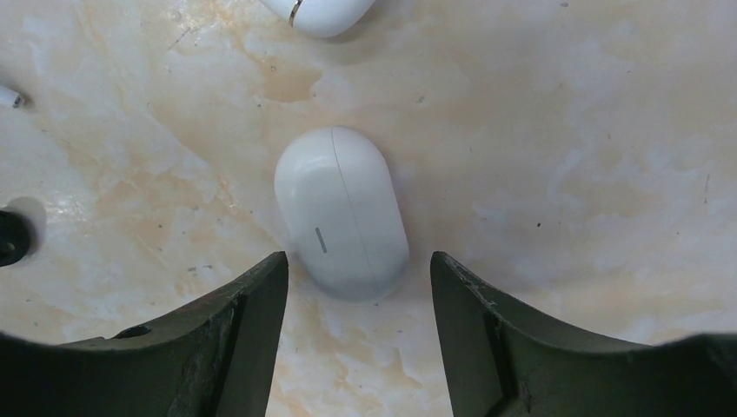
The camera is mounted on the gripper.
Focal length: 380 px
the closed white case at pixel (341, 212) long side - 63 mm
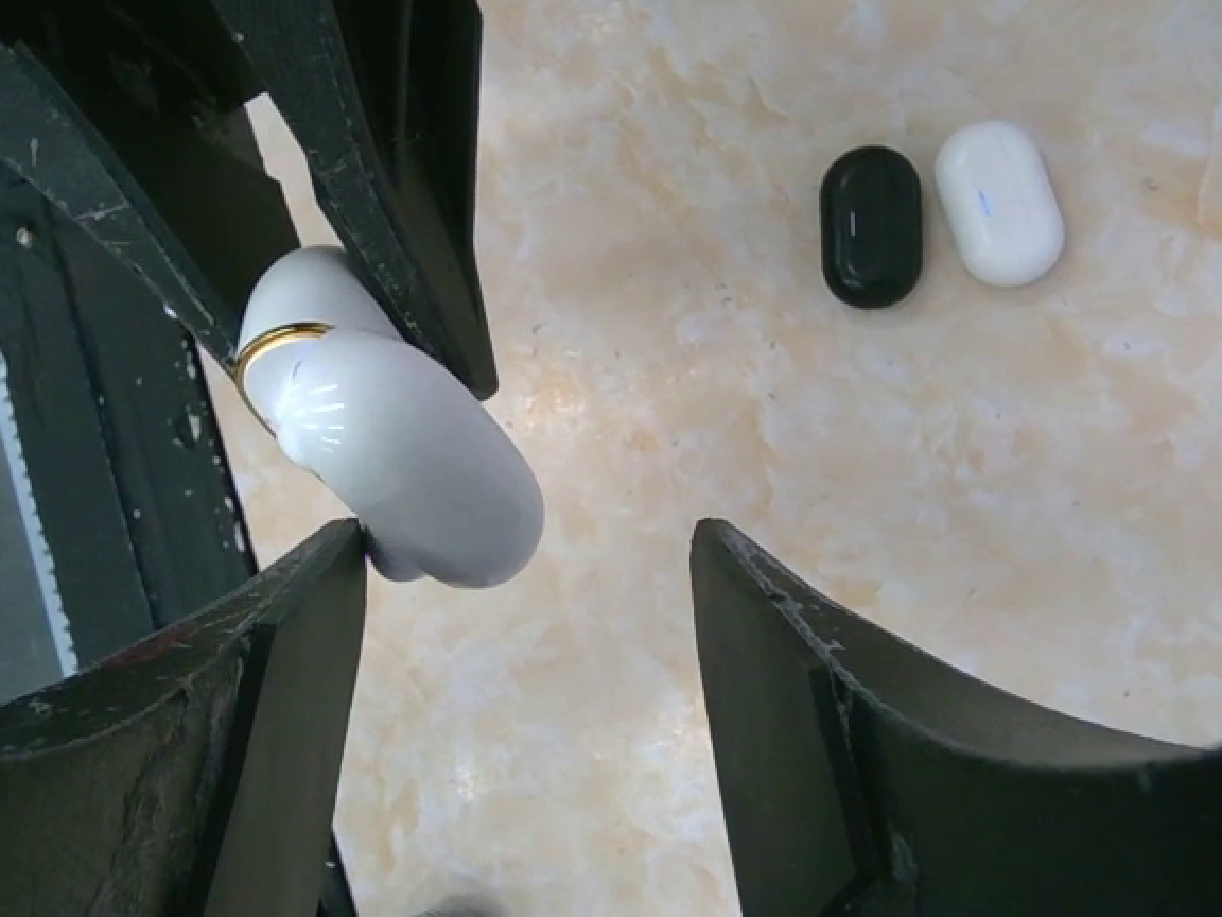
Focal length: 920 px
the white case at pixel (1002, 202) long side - 67 mm
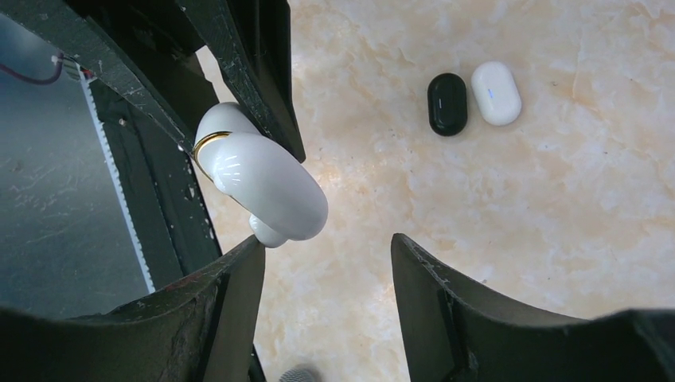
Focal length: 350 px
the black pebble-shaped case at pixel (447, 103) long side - 65 mm
